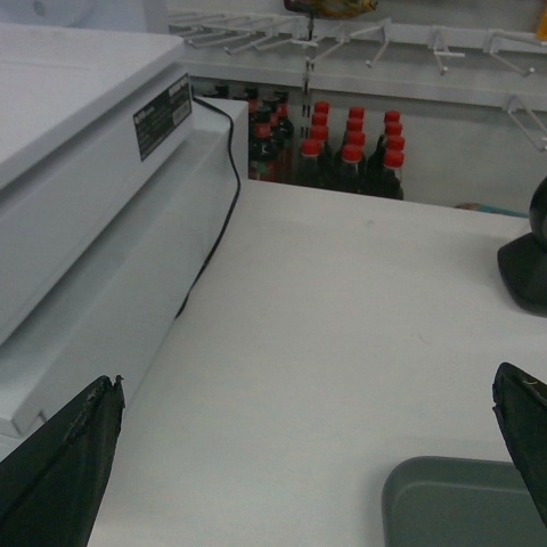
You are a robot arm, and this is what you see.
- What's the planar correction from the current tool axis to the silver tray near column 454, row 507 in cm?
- Right: 10.9 centimetres and down: 18.8 centimetres
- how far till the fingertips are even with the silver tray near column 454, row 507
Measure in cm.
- Approx. 9.1 centimetres
